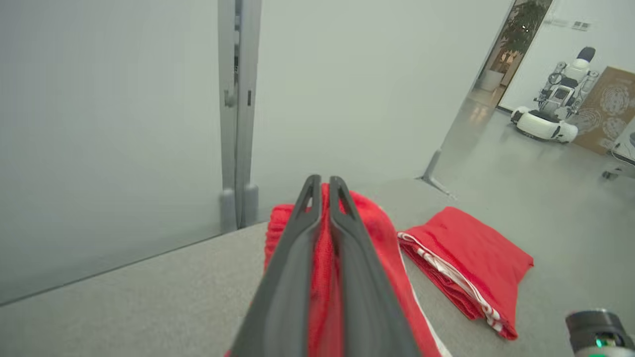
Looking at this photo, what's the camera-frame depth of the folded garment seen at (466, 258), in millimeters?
The folded garment seen at (466, 258) sits about 355 millimeters away.
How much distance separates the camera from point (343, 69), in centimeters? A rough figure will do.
64 centimeters.
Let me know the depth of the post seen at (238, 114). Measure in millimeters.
The post seen at (238, 114) sits about 545 millimeters away.
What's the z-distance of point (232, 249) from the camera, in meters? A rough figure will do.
Roughly 0.33 meters from the viewpoint.
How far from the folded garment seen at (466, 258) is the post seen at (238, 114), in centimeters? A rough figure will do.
Estimated: 51 centimeters.
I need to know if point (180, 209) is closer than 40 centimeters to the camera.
No
